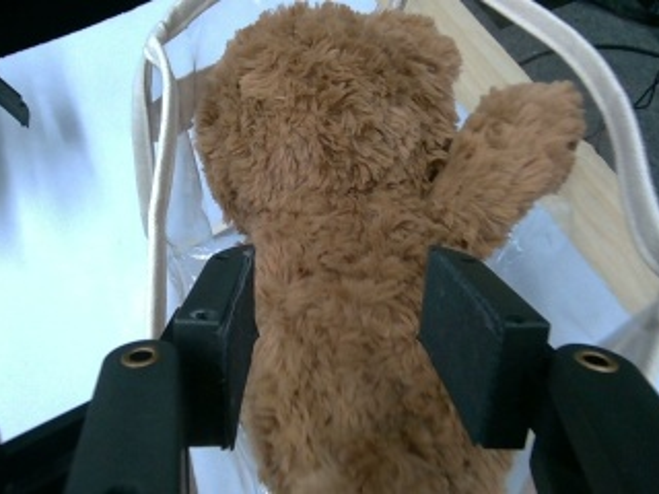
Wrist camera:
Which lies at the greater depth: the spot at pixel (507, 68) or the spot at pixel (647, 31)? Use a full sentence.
Of the spot at pixel (507, 68) and the spot at pixel (647, 31), the more remote from the camera is the spot at pixel (647, 31).
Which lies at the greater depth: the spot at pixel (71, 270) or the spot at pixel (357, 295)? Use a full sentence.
Of the spot at pixel (71, 270) and the spot at pixel (357, 295), the more remote from the camera is the spot at pixel (71, 270).
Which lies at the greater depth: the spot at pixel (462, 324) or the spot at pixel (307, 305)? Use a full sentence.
Of the spot at pixel (462, 324) and the spot at pixel (307, 305), the more remote from the camera is the spot at pixel (307, 305).
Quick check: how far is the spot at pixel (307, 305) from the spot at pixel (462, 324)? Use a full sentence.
distance from the spot at pixel (307, 305) to the spot at pixel (462, 324) is roughly 3.5 inches
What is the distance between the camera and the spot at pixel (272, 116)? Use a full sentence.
The scene depth at the spot at pixel (272, 116) is 7.3 inches.
